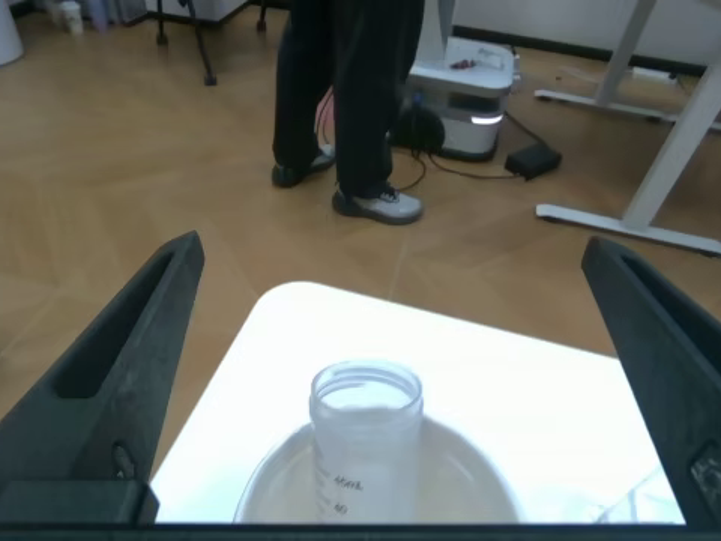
**Question:** Work out how much farther point [66, 47] lies from the camera than point [463, 221] does.
**Answer:** about 0.74 m

**Question:** Which of these is closer to the viewer: point [505, 83] or point [648, 136]?
**Answer:** point [505, 83]

**Question:** Estimate the distance between the camera and point [627, 149].
**Answer:** about 1.96 m

**Question:** how far point [627, 149] from point [530, 224]
**Answer:** about 0.76 m

**Question:** Compute the depth of point [147, 212] in camera coordinates.
**Answer:** about 1.45 m

**Question:** depth of point [530, 224]
**Answer:** about 1.54 m

**Question:** Any idea how far point [463, 221] is from point [648, 136]?
**Answer:** about 1.14 m

**Question:** How far do you reckon point [66, 47] is from point [147, 212]?
**Answer:** about 1.41 m

